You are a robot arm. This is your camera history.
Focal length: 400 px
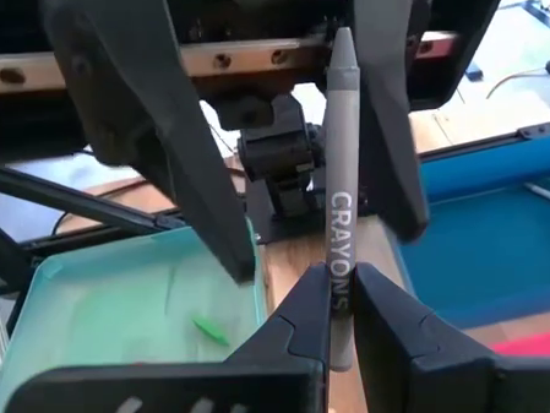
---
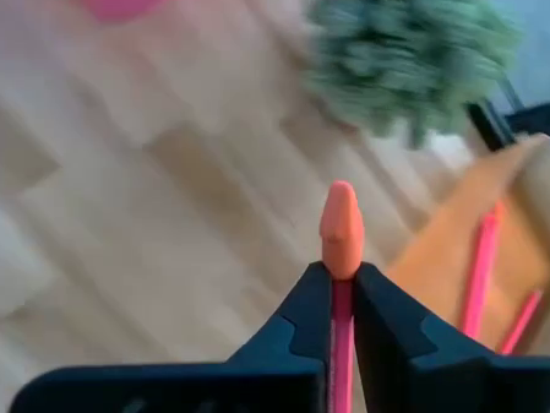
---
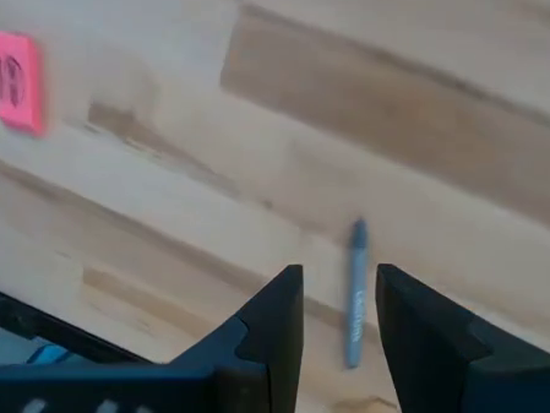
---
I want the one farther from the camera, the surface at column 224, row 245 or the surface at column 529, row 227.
surface at column 224, row 245

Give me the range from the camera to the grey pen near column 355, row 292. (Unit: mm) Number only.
210

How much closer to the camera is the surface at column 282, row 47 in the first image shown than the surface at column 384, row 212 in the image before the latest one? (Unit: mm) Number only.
211

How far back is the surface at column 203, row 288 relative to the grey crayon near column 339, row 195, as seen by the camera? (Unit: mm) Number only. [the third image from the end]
389

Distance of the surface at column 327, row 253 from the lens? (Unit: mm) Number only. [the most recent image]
208

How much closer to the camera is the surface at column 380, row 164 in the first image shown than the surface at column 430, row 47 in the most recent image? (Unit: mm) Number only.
55

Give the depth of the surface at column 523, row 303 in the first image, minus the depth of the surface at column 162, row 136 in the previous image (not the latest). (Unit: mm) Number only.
75

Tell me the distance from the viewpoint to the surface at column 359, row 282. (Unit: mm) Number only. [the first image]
90

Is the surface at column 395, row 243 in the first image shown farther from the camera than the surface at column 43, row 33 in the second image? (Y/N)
Y

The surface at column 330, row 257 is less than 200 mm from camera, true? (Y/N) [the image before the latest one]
Y

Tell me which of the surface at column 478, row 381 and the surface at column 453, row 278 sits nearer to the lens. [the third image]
surface at column 478, row 381

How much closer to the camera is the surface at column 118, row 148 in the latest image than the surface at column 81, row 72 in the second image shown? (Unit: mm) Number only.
45

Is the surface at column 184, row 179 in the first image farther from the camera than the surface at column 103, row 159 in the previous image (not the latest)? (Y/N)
N

